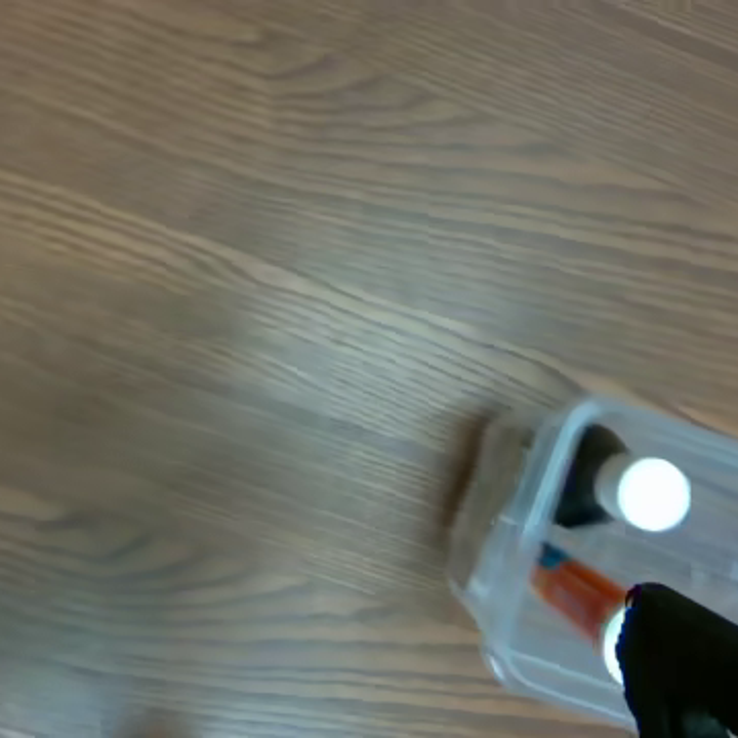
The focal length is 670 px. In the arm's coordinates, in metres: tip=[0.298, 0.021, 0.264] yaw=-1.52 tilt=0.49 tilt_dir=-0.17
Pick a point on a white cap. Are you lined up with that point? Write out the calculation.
White cap: pixel (640, 484)
Going straight down, the gripper lands at: (240, 444)
Error right in the image ≈ 0.157 m
Error up in the image ≈ -0.006 m
Image right, in the arm's axes = (cos(yaw), sin(yaw)) = (cos(-1.52), sin(-1.52)) = (0.051, -0.999)
Image up, in the arm's axes = (-sin(yaw), cos(yaw)) = (0.999, 0.051)
Move = error right × image right + error up × image up = 0.157 × (0.051, -0.999) + (-0.006) × (0.999, 0.051) = (0.002, -0.157) m
New position = tip + move = (0.298, 0.021) + (0.002, -0.157) = (0.300, -0.136) m
Length of the move = √(0.002² + (-0.157)²) = 0.157 m
Lined up (within 0.02 m)? 0.157 ≥ 0.02, so no
